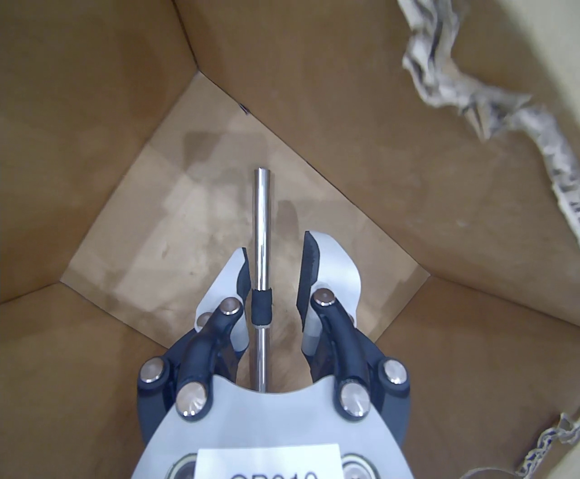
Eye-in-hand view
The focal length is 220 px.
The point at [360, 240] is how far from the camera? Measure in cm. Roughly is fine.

24 centimetres

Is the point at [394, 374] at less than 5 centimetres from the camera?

No

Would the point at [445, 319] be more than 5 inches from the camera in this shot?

Yes

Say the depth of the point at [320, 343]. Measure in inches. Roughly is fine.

3 inches

